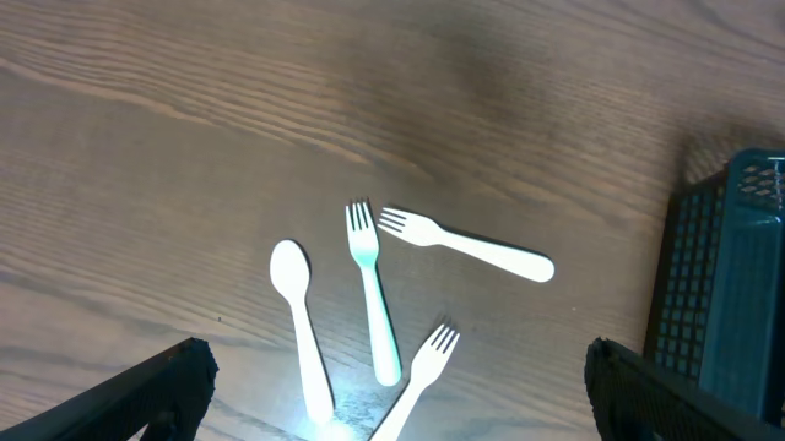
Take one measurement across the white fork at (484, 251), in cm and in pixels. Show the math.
Physical size ≈ 16.2 cm
Edge pixels: (380, 217), (552, 274)
Size in pixels = √((552 - 380)² + (274 - 217)²) = 181 px
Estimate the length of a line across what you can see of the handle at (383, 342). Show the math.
Physical size ≈ 10.3 cm
Edge pixels: (372, 267), (390, 385)
Size in pixels = √((390 - 372)² + (385 - 267)²) = 119 px
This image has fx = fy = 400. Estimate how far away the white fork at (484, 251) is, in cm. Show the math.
Depth = focal length × physical size / size in pixels = 400 × 16.2 / 181 = 35.8 cm
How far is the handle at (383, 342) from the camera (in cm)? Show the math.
Depth = focal length × physical size / size in pixels = 400 × 10.3 / 119 = 34.6 cm
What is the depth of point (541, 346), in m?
0.348
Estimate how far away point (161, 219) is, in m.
0.368
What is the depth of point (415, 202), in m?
0.368
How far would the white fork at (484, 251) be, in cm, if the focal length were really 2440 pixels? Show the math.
Depth = focal length × physical size / size in pixels = 2440 × 16.2 / 181 = 218.4 cm
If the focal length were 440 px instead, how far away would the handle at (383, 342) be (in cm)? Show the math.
Depth = focal length × physical size / size in pixels = 440 × 10.3 / 119 = 38.1 cm
